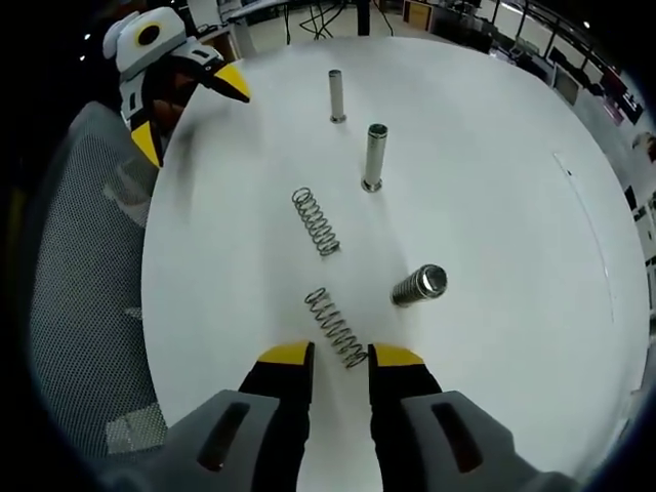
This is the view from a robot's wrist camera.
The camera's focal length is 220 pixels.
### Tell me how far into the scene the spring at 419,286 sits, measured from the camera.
86 mm

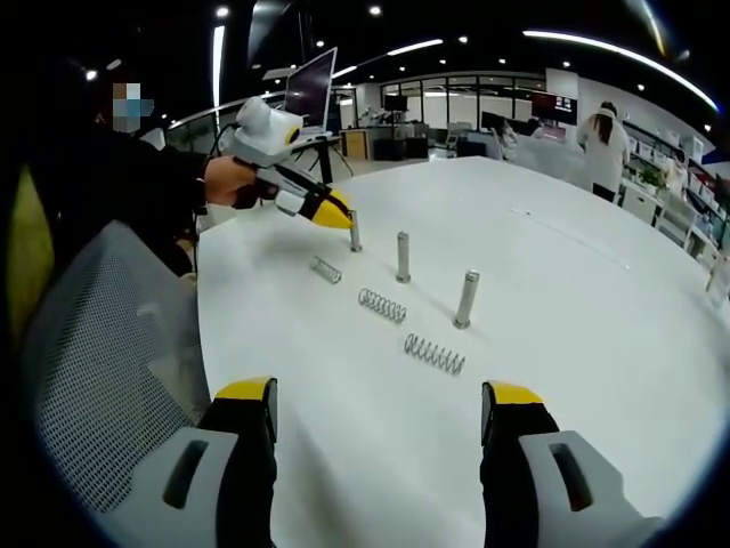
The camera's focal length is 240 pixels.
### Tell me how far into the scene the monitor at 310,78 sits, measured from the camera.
480 mm

